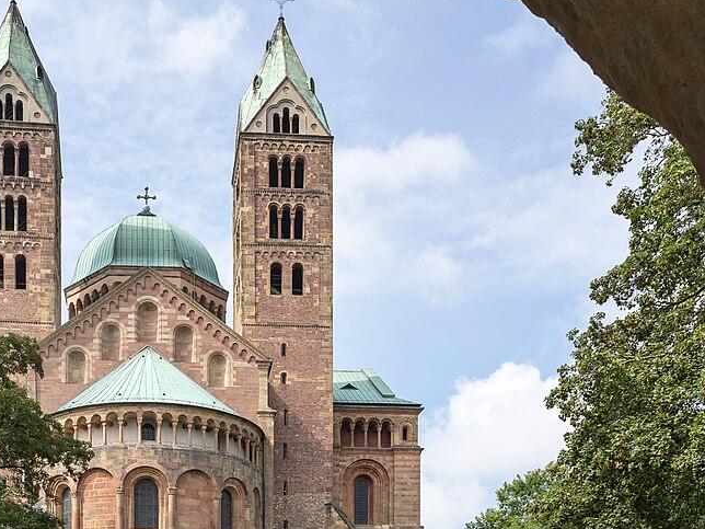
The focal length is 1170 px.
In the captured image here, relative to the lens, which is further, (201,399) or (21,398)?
(201,399)

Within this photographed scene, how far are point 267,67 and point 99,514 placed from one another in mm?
27857

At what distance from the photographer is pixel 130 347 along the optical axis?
1965 inches

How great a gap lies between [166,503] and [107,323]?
1027 centimetres

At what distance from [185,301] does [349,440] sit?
14.2 meters

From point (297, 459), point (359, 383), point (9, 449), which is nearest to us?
point (9, 449)

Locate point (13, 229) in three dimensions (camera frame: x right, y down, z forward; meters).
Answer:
(-16.49, -1.74, 56.07)

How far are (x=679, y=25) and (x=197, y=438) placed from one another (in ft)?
138

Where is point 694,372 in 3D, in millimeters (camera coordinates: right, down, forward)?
(5369, 1730, 19126)

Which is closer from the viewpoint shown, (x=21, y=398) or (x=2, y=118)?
(x=21, y=398)

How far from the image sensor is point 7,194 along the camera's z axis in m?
56.3

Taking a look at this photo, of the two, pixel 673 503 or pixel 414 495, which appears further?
pixel 414 495

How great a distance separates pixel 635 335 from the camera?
21.4 meters

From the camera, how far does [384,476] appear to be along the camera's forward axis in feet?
198

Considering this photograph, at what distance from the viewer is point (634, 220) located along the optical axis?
841 inches

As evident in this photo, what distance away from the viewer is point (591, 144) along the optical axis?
21.9 meters

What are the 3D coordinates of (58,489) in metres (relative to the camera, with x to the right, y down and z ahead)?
(-11.15, 8.52, 43.45)

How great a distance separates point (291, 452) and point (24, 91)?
22.6 metres

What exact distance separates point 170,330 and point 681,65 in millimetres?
47851

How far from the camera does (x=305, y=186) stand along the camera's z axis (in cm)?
5905

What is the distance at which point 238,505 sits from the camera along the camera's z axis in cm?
4574

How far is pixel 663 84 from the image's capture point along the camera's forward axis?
391cm

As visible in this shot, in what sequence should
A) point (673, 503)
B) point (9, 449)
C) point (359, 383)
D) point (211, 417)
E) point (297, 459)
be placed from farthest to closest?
1. point (359, 383)
2. point (297, 459)
3. point (211, 417)
4. point (9, 449)
5. point (673, 503)
